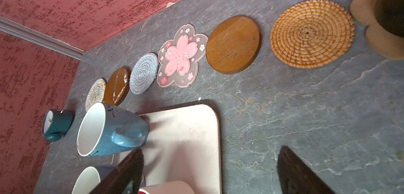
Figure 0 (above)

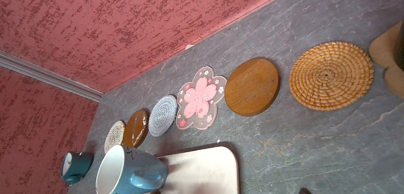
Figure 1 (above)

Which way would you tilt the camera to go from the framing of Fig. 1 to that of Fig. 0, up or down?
down
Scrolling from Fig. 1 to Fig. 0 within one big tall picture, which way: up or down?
down
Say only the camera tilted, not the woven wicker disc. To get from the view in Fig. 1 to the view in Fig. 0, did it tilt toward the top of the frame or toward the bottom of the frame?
toward the bottom of the frame
